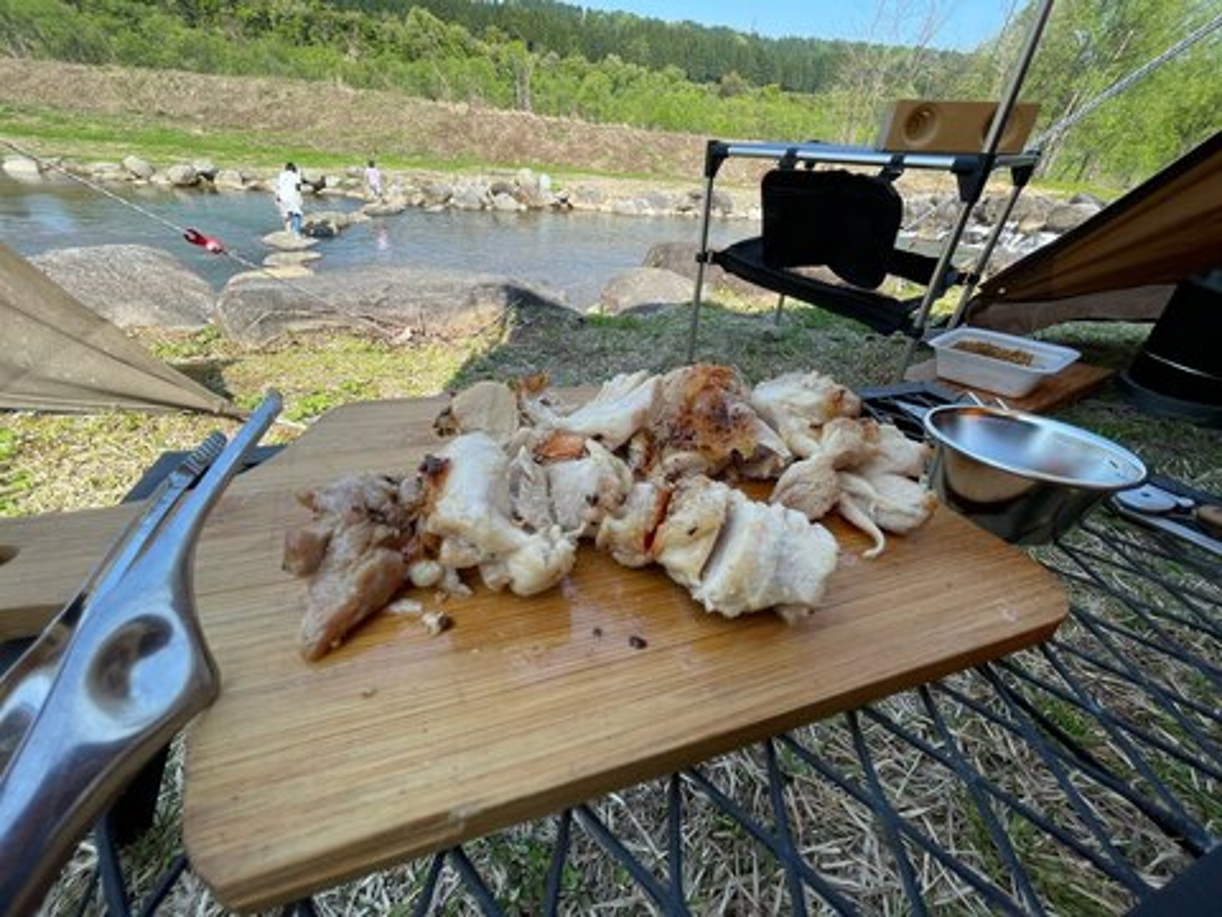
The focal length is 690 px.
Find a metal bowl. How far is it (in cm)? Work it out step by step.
Position in the image: (1022, 469)
Endpoints: (935, 454), (1144, 480)
Apparent size = √((1144 - 935)² + (480 - 454)²) = 211 px
Physical size ≈ 10.6 cm
Distance = focal length × physical size / apparent size = 690 × 10.6 / 211 = 34.7 cm
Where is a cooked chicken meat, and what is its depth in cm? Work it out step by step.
Position in the image: (617, 497)
Endpoints: (286, 538), (927, 457)
Apparent size = √((927 - 286)² + (538 - 457)²) = 646 px
Physical size ≈ 29.7 cm
Distance = focal length × physical size / apparent size = 690 × 29.7 / 646 = 31.7 cm
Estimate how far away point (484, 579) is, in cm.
29.6
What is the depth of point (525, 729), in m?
0.251
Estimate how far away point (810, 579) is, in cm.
28.3
